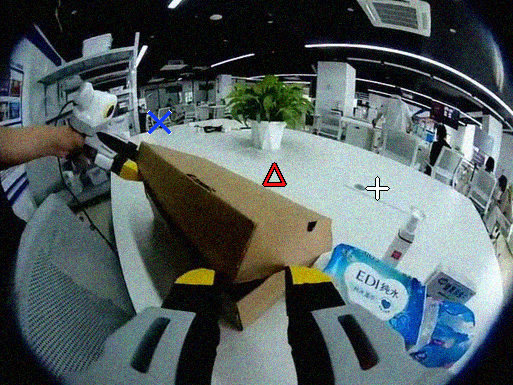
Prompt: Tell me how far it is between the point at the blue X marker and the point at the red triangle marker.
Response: approximately 553.3 cm

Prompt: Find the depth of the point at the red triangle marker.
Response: approximately 54.2 cm

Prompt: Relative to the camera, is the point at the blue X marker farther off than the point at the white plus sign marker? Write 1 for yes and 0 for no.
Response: 1

